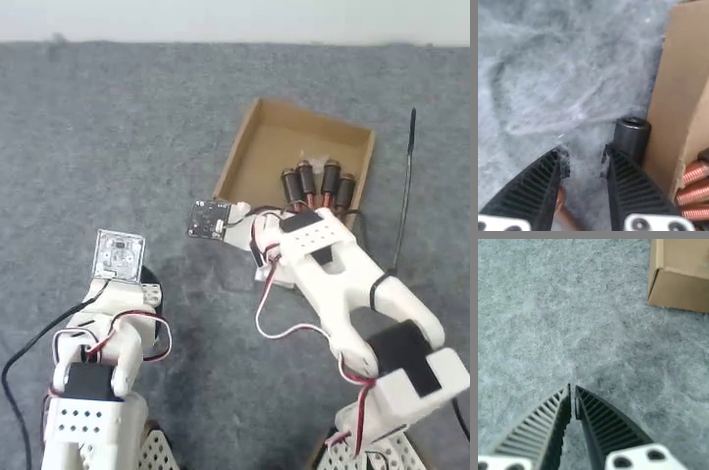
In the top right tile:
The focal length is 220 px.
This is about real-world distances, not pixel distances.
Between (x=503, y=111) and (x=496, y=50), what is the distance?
31mm

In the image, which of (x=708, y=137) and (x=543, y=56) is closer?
(x=543, y=56)

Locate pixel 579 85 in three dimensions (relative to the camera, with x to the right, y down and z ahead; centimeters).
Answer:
(-0.7, -1.7, 12.0)

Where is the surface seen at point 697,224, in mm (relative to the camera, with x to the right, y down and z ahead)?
(60, 63, 127)

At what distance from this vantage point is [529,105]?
117 millimetres

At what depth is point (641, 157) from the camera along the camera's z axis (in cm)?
12.9

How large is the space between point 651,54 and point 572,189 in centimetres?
9.3

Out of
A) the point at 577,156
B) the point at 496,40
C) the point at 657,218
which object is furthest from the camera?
the point at 577,156

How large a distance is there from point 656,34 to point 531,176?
0.098 meters

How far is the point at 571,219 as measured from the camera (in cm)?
13.9

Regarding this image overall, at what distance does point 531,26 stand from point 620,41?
0.152 feet

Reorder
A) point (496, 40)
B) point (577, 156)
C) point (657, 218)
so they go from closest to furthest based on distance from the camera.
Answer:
point (657, 218) < point (496, 40) < point (577, 156)

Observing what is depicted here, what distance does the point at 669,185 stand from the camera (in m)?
0.114

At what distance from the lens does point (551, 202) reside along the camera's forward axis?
0.318ft

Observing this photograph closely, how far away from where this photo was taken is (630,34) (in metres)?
0.118

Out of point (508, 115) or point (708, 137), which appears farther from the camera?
point (708, 137)

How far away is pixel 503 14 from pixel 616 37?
0.057 m

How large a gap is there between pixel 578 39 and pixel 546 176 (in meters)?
0.071

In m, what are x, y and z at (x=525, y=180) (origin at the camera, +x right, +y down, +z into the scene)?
(-0.031, 0.029, 0.097)

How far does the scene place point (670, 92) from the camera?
0.111 m

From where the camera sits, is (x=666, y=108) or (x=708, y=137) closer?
(x=666, y=108)

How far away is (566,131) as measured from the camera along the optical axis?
125mm

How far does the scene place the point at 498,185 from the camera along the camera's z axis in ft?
0.406
